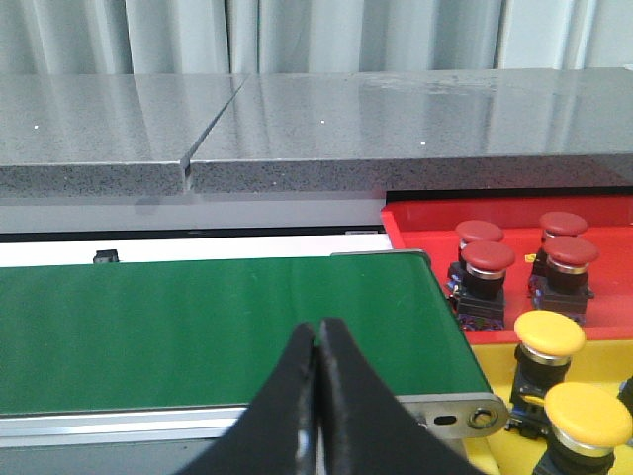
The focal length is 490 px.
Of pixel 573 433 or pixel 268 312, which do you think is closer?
pixel 573 433

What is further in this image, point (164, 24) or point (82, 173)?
point (164, 24)

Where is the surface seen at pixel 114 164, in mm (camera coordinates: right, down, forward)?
(-209, -64, 513)

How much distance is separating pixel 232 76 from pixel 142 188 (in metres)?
0.553

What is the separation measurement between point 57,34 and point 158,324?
3.191 feet

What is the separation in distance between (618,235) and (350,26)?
27.36 inches

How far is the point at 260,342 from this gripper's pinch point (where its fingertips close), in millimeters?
183

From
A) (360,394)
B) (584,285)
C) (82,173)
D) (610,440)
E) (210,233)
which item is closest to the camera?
(360,394)

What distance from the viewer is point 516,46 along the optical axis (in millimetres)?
1057

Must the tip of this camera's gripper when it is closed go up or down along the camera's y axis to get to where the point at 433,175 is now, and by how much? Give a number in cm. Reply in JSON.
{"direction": "up", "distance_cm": 8.7}

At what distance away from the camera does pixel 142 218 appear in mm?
560

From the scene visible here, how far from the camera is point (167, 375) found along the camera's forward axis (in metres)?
0.269

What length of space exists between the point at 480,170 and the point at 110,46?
854mm

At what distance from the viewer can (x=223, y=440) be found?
0.225 ft

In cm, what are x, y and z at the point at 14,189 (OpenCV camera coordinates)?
(-32.0, -3.9, 52.5)

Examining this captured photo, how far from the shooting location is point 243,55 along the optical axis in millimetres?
1038

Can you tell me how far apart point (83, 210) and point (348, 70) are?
696mm

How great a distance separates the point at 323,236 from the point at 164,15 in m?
0.729

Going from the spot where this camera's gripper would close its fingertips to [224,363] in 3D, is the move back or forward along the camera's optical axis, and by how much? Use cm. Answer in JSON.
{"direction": "forward", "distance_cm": 16.0}

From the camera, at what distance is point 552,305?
0.381 meters

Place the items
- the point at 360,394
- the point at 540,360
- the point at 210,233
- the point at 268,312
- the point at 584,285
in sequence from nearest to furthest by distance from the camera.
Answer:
the point at 360,394, the point at 540,360, the point at 268,312, the point at 584,285, the point at 210,233

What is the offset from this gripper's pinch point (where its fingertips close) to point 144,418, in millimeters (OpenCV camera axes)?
(-88, 64, 130)

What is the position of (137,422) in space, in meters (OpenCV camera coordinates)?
(-0.088, 0.098, 0.246)

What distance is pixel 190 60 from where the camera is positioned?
105.2cm

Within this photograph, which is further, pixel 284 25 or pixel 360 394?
pixel 284 25

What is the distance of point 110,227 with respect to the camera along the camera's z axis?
566mm

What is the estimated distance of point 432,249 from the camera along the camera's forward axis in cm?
52.7
